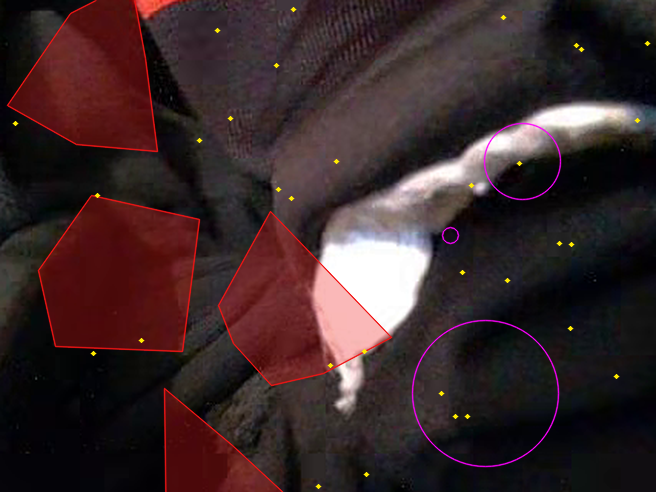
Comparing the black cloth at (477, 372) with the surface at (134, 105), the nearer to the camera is the black cloth at (477, 372).
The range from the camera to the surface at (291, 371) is 9.0 centimeters.
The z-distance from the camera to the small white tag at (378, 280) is 7.6 centimeters.
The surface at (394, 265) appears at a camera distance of 7.5 centimeters.
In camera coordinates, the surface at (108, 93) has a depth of 9.6 centimeters.
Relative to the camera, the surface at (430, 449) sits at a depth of 7.5 centimeters.
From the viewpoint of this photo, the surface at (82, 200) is 8.9 centimeters away.
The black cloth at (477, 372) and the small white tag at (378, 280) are 1.5 centimeters apart.
